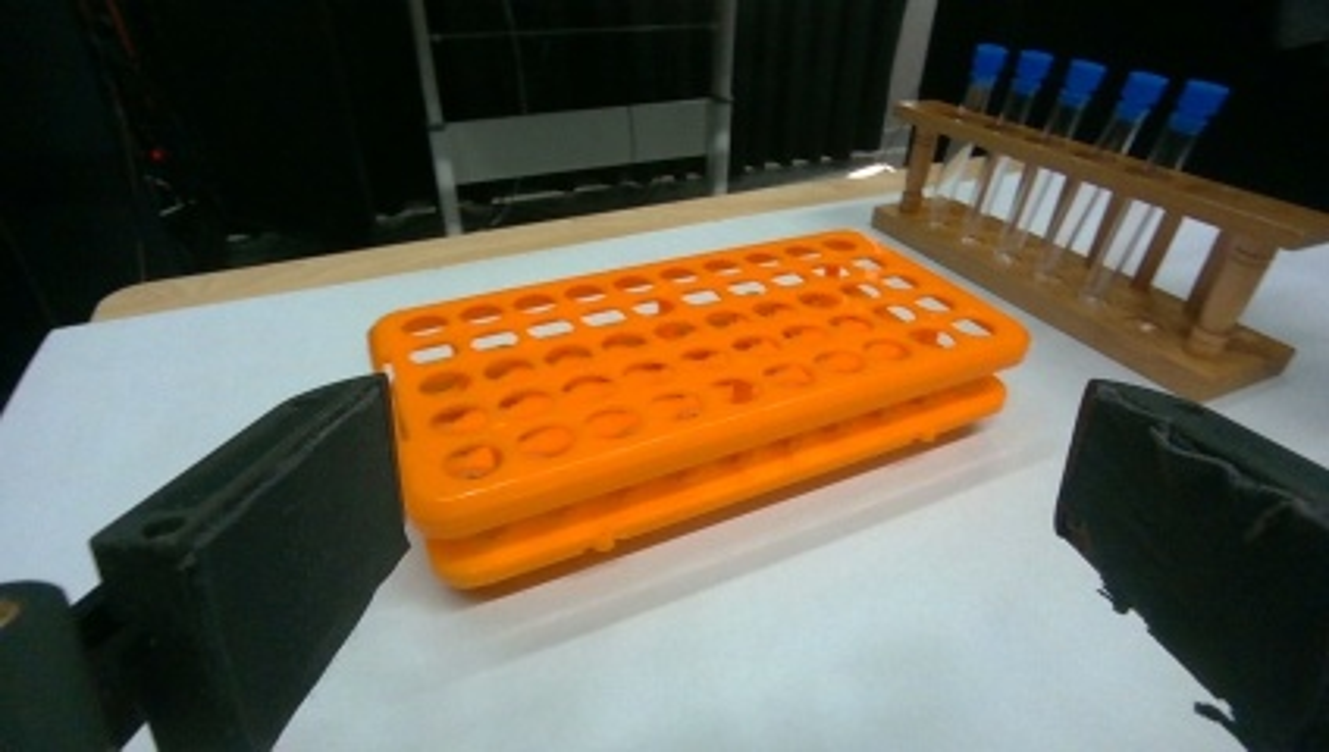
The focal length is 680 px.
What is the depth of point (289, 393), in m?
0.315
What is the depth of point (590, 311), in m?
0.283
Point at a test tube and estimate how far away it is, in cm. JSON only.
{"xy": [988, 54], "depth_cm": 38.7}
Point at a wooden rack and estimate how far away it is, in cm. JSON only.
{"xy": [1183, 339], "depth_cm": 33.7}
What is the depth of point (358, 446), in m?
0.078
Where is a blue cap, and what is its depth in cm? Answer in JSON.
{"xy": [1202, 98], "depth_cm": 30.8}
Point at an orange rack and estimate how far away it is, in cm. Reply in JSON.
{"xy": [622, 399], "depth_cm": 23.1}
